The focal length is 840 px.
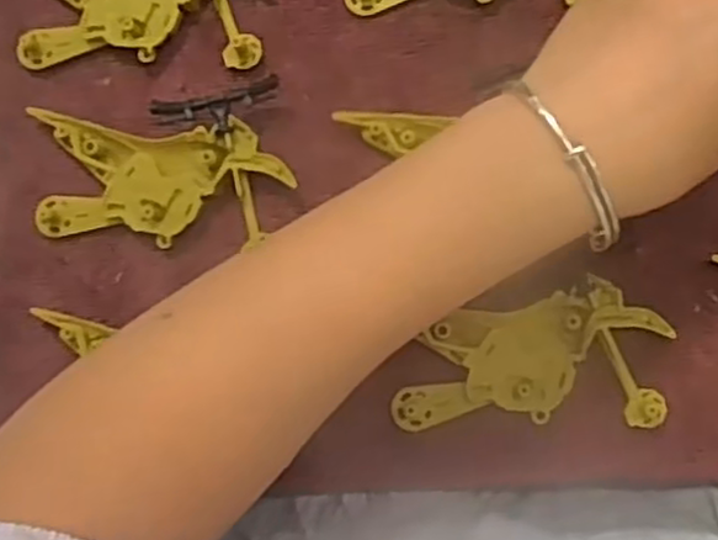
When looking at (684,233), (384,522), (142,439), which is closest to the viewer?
(142,439)

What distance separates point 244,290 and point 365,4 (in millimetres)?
138

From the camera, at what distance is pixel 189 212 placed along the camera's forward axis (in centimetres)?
32.5

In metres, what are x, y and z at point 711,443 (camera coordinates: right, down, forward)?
(0.127, 0.062, 0.299)

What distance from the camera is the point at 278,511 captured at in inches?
15.07

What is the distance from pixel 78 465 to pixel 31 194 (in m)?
0.137

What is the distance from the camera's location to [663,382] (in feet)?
0.993

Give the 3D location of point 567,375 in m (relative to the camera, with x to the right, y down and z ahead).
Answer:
(0.076, 0.038, 0.304)

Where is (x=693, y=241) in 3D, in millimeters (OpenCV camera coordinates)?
(123, -11, 302)

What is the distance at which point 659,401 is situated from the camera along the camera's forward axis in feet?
0.989

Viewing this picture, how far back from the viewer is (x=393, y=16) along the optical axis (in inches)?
12.78

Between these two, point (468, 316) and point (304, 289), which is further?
point (468, 316)

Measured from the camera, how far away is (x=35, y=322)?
1.106 feet

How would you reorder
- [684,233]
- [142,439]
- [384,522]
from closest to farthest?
[142,439] → [684,233] → [384,522]

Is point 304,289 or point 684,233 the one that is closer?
point 304,289

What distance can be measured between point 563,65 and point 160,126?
6.53 inches

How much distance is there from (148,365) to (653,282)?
0.179 m

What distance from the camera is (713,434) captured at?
0.982ft

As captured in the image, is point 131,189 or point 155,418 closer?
point 155,418

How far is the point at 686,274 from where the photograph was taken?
0.303 meters

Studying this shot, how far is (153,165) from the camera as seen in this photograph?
0.330m

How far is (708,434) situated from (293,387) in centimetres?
15.7

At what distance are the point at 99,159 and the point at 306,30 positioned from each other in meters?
0.095
